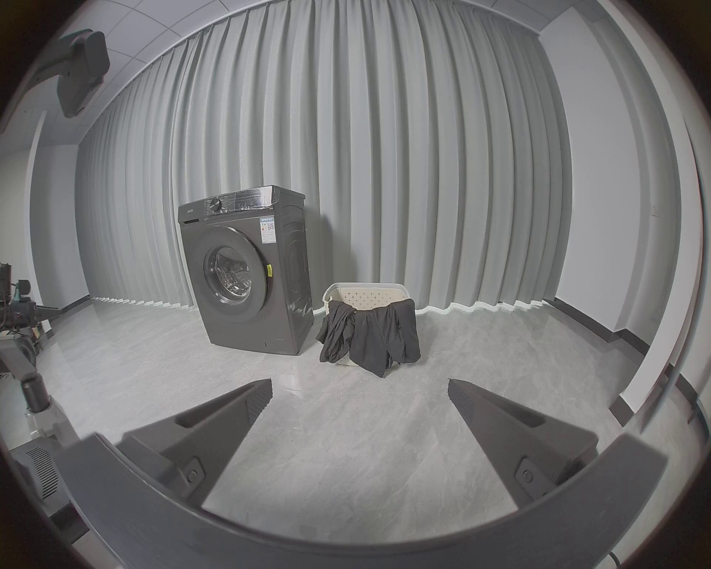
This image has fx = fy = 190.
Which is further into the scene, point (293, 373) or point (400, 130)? That would be point (400, 130).
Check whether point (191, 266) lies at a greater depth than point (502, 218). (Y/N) N.
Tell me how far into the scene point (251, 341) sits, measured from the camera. It's about 951 millimetres away.
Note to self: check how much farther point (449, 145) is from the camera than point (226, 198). Around 332 millimetres, I think.
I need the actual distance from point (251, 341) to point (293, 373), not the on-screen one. That's roughly 310 millimetres.
